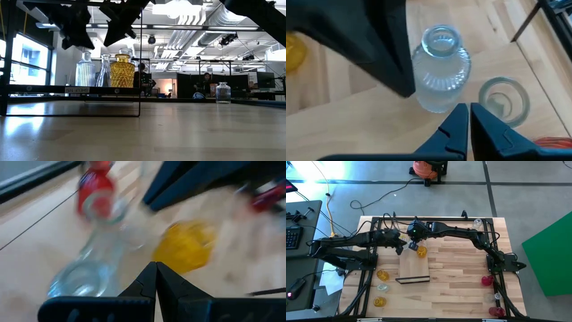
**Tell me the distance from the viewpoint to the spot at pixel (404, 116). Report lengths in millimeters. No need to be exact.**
About 260 millimeters.

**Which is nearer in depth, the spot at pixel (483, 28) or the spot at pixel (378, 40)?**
The spot at pixel (378, 40) is the nearer one.

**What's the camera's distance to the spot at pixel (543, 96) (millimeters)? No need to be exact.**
265 millimeters.

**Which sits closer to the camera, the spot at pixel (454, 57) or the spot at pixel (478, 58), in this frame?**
Going with the spot at pixel (454, 57).

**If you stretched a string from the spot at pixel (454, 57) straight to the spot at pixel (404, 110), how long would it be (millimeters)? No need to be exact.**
Approximately 133 millimeters.

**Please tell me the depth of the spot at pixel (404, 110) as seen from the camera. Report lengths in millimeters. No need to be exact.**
Depth: 263 millimeters.

